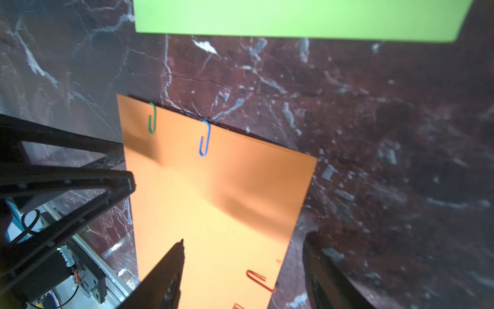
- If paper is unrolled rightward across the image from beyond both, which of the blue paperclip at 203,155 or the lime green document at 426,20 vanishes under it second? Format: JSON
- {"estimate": "the lime green document"}
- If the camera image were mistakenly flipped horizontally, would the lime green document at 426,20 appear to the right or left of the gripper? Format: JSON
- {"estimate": "left"}
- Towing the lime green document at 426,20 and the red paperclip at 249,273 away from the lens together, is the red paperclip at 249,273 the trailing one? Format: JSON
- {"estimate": "no"}
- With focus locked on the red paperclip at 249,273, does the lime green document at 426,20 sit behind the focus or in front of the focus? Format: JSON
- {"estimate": "in front of the focus"}
